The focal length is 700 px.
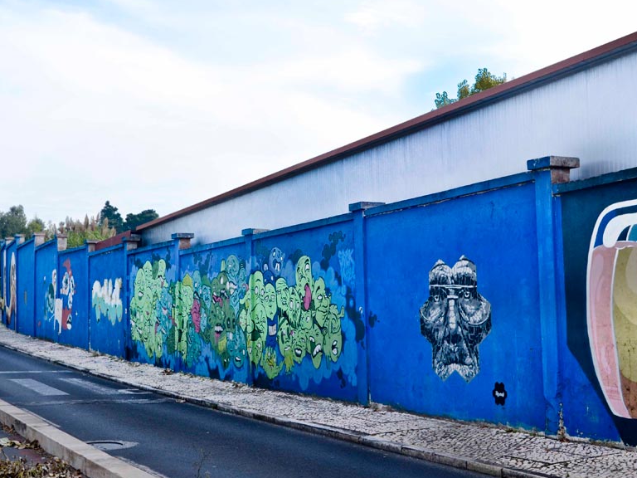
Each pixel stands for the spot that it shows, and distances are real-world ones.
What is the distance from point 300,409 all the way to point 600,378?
201 inches

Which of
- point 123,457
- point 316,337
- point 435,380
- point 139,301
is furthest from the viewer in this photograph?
point 139,301

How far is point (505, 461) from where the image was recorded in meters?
7.35

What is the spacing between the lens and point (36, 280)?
31.2 metres

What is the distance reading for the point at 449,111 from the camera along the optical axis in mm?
11721

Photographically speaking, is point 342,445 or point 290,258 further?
point 290,258

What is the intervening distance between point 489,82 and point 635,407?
3521 centimetres

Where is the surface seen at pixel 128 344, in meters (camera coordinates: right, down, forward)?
(-5.74, 3.19, 20.95)

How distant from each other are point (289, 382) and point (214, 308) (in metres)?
3.64

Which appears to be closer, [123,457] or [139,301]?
[123,457]

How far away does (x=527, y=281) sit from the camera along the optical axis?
8.87m

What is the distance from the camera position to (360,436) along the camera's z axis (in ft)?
29.6

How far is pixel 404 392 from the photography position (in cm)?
1087

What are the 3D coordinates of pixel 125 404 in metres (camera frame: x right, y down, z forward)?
(-3.42, 2.93, 12.29)

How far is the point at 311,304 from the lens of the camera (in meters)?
13.1

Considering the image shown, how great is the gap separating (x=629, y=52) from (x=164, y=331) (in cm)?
1368

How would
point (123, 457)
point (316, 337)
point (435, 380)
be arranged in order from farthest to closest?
point (316, 337) > point (435, 380) > point (123, 457)

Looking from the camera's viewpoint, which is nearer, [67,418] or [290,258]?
[67,418]

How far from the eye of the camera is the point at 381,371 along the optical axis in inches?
447

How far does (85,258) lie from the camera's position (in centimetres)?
2511

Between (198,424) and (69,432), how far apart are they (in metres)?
1.87

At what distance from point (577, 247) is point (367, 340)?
4437 millimetres

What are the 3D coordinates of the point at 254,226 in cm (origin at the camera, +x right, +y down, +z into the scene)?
(-172, -34, 1858)
